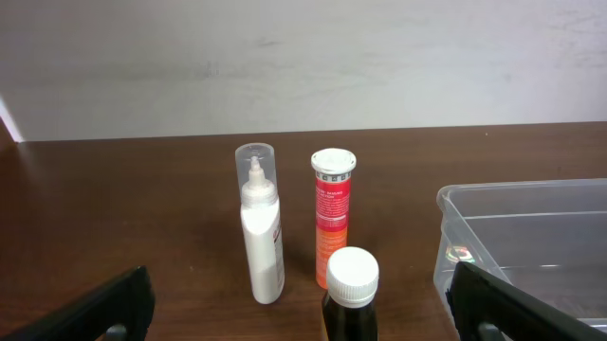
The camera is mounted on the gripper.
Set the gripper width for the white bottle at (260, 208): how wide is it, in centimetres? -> Something like 2.8 cm.
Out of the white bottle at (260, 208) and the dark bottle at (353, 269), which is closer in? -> The dark bottle is nearer.
